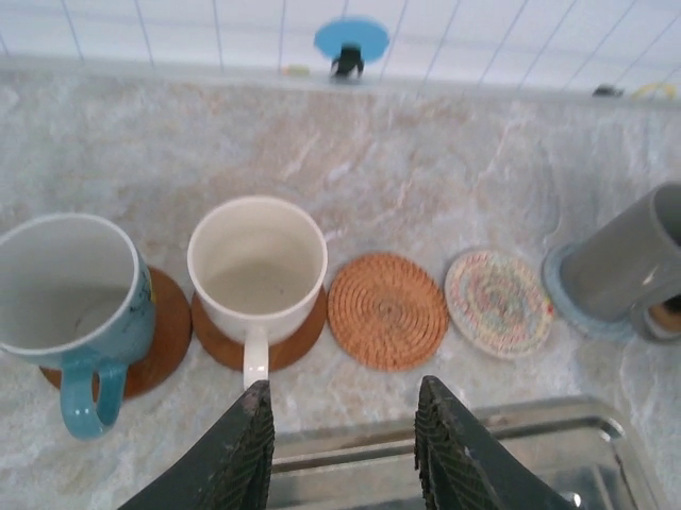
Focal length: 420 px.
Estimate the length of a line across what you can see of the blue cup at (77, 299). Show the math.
True size ≈ 12.0 cm
Opposite edges: (77, 214), (77, 437)
Size in the image = 437 - 214 = 223 px
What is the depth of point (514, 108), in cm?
52.6
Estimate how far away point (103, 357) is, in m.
0.232
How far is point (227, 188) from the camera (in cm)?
40.2
